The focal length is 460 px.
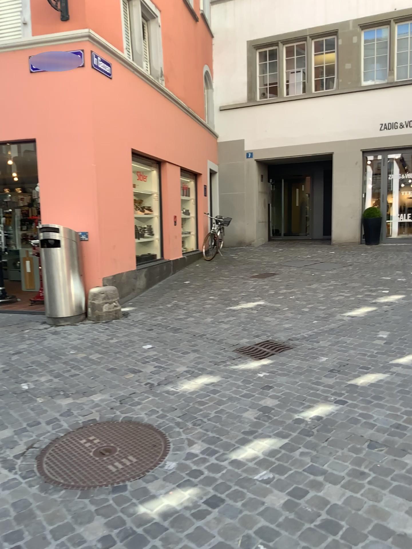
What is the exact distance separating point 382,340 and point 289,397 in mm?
1549

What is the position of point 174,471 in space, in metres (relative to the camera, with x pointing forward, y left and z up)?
(2.40, 0.17, -1.05)

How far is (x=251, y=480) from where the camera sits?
2271mm

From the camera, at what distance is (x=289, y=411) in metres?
3.01

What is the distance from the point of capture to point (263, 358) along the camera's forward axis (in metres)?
4.14

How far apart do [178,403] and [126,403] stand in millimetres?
382

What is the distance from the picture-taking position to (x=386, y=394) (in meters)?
3.20

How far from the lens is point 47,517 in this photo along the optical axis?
82.5 inches

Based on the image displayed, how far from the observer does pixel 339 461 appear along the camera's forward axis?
7.86ft

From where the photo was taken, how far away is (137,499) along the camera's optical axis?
219 centimetres

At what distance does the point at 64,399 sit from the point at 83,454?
2.92 feet

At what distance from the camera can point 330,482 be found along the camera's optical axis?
221 cm

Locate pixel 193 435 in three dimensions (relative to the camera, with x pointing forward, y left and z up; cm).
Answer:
(277, 8, -99)

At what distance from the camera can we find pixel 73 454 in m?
2.63

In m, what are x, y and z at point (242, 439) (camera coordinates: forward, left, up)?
(2.68, -0.21, -0.98)
